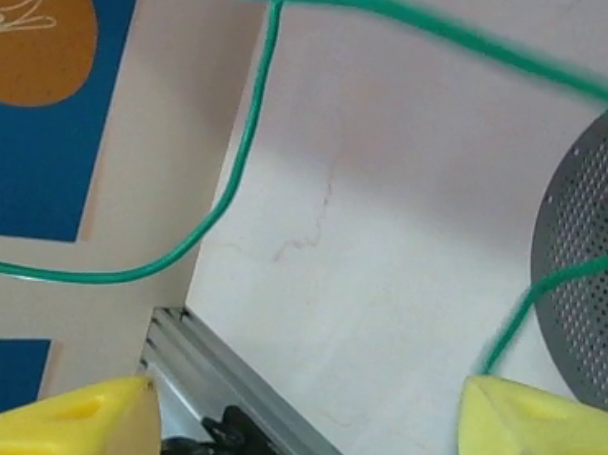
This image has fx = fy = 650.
Question: What is the forward (approach-axis) distance from the jaw tips to the grey spool @ (567, 229)? No need to be exact.
Answer: approx. 23 cm

Question: Is the grey spool @ (567, 229) to the gripper's left or to its right?
Answer: right

